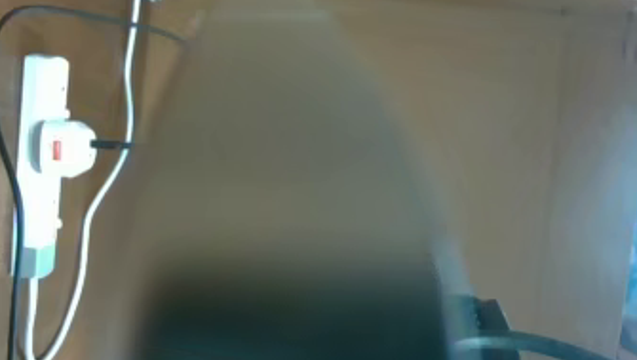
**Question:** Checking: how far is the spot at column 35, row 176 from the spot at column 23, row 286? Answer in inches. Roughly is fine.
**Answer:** roughly 4 inches

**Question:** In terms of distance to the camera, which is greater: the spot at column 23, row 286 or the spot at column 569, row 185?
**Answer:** the spot at column 569, row 185

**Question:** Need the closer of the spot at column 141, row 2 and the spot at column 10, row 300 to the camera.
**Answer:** the spot at column 10, row 300

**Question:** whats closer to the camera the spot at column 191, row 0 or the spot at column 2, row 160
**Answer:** the spot at column 2, row 160

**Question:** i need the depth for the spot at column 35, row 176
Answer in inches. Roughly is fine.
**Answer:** roughly 21 inches

